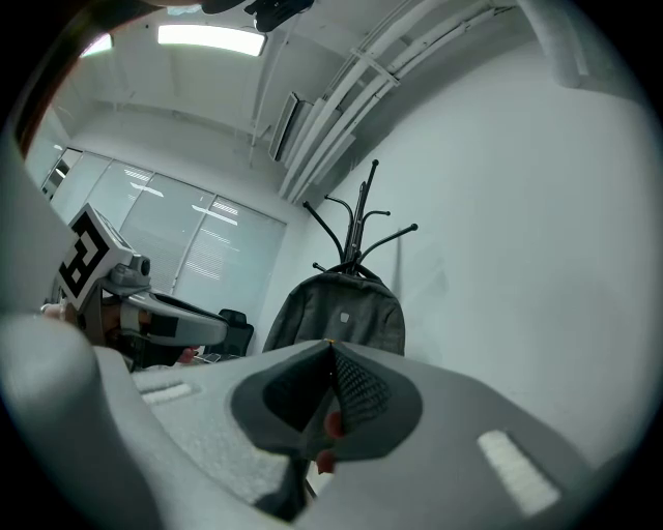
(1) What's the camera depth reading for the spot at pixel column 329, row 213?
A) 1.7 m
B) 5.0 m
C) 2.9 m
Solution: A)
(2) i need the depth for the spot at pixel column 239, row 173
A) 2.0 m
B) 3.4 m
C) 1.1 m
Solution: A)
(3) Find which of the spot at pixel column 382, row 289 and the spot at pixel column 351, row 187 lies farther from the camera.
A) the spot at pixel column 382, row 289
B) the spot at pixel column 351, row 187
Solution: B)
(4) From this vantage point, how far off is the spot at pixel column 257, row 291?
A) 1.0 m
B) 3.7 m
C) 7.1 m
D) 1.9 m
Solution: D)
